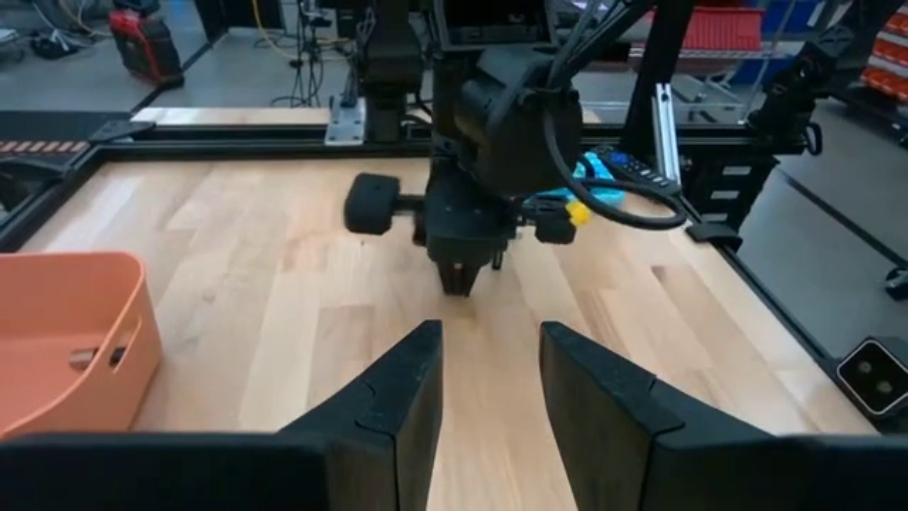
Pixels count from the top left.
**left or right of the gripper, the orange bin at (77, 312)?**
left

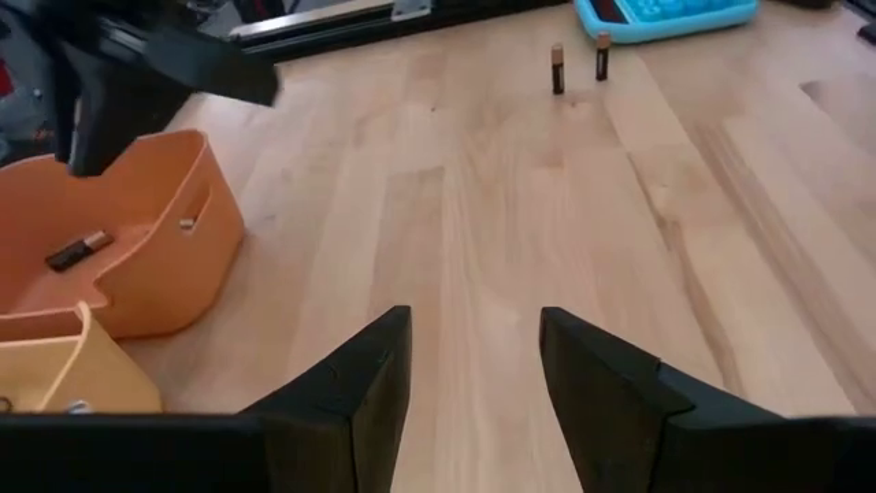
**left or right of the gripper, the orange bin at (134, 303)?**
left

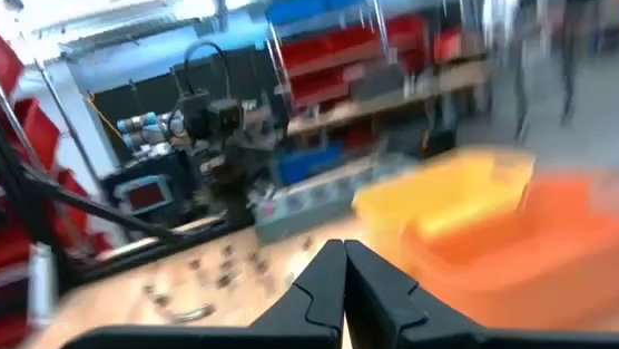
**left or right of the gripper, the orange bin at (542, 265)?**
right

